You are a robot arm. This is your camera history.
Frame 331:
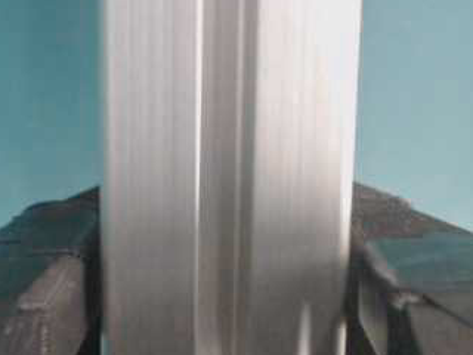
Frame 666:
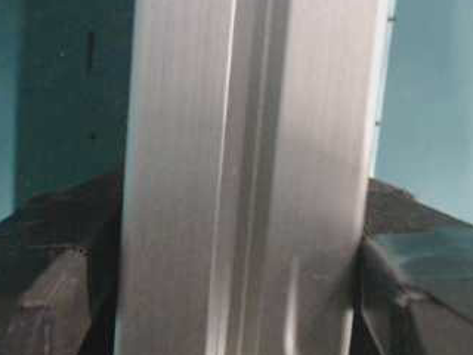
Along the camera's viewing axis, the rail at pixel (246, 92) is 4.3 in out.
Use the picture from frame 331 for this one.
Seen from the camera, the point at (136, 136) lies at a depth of 4.2 in.
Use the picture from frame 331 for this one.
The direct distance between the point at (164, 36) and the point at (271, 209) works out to 0.9 in.
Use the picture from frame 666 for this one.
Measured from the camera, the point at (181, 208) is 4.3 in away.
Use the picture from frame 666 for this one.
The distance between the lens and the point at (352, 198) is 4.3 in.
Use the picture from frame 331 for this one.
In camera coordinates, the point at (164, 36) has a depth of 4.1 in.
